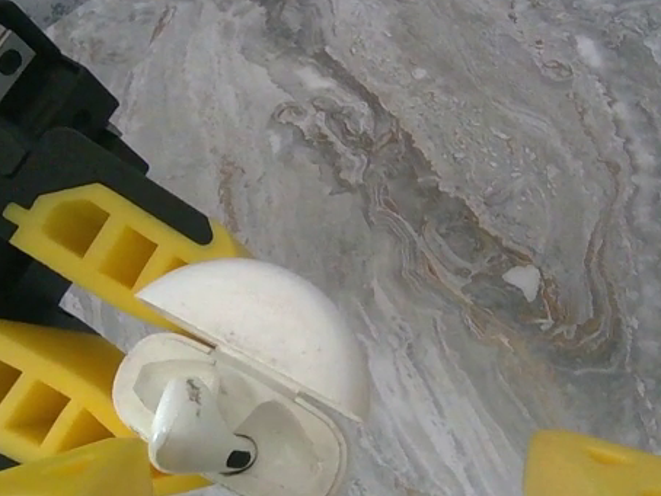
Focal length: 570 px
<question>Please state where the lid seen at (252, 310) is relative to the camera as three numbers (x, y, z) in centimeters, using axes x right, y down, z forward.</question>
<answer>-1.3, 1.1, 9.4</answer>
